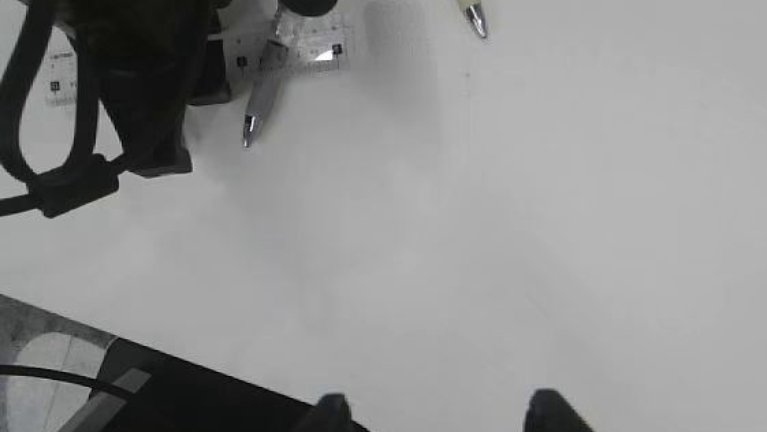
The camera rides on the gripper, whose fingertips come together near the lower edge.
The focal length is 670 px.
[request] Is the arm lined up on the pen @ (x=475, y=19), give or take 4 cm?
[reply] no
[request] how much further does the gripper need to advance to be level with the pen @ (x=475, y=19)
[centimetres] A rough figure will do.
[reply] approx. 27 cm
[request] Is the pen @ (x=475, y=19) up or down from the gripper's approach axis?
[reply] up
